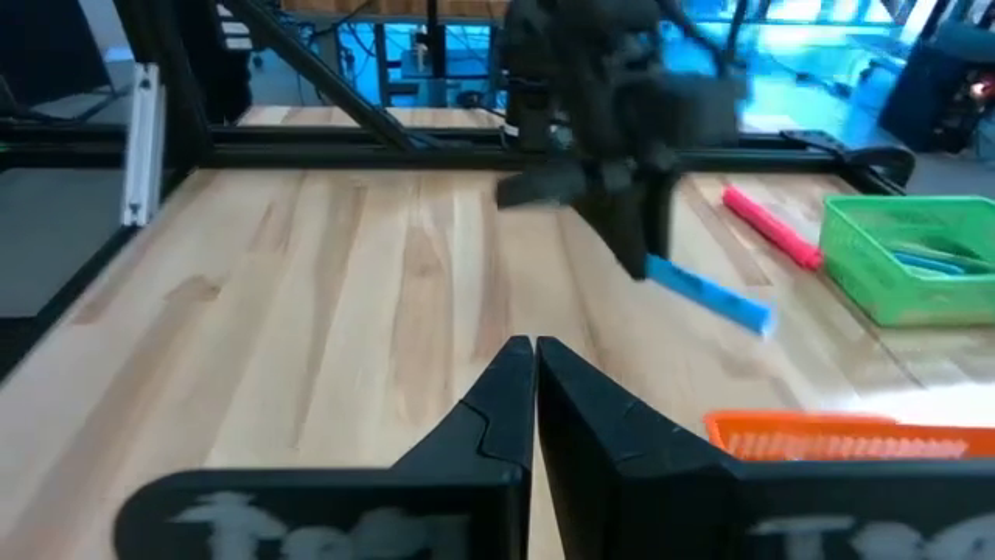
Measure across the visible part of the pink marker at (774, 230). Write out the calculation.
Physical size ≈ 12.1 cm
Endpoints: (722, 193), (822, 265)
Size in the image = √((822 − 722)² + (265 − 193)²) = 123 px
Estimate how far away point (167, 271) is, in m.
0.40
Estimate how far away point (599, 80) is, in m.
0.30
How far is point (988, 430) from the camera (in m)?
0.24
